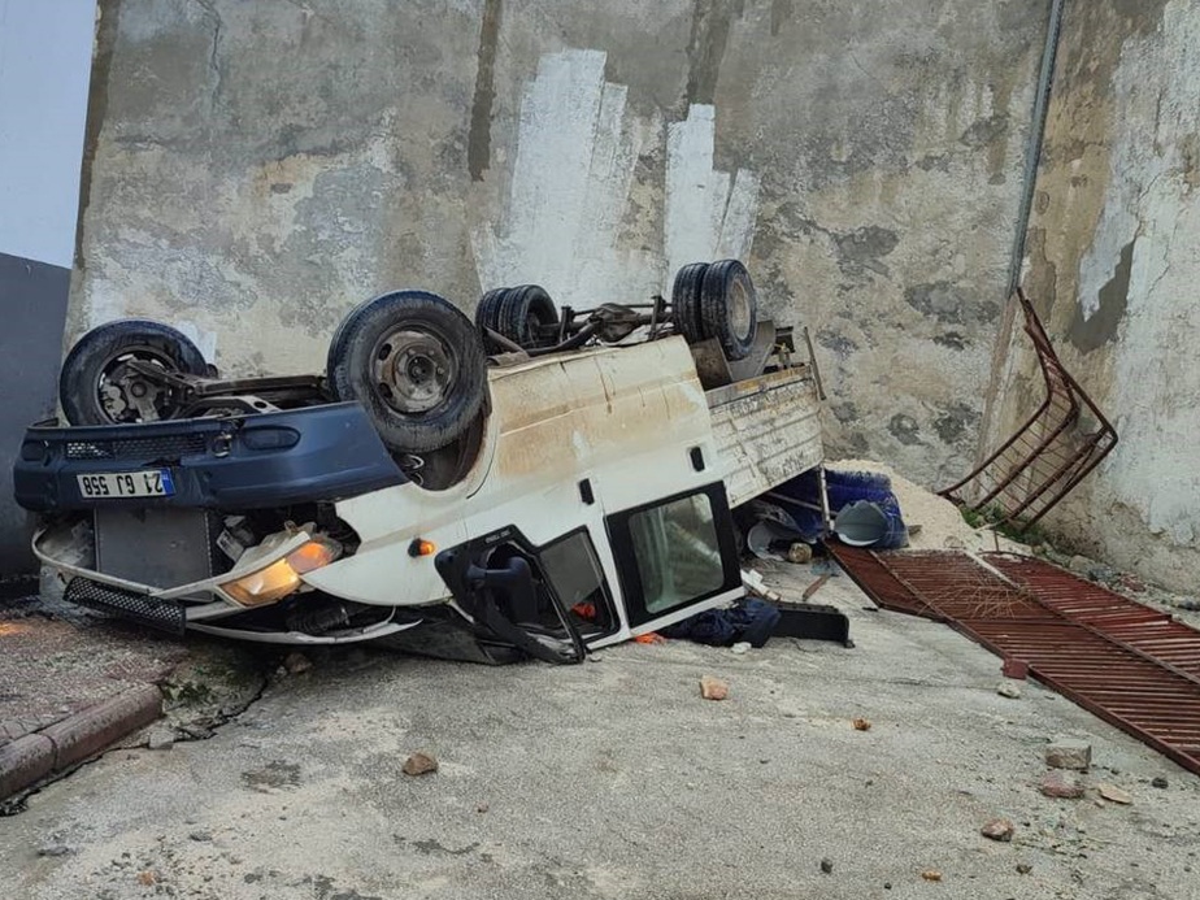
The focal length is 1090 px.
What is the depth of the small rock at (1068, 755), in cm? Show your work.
Edges: (1044, 751), (1092, 757)
Actual size ≈ 18.9 cm
Size in the image = √((1092 − 1044)² + (757 − 751)²) = 48 px
Depth = focal length × actual size ÷ size in the image = 1090 × 18.9 ÷ 48 = 429.2 cm
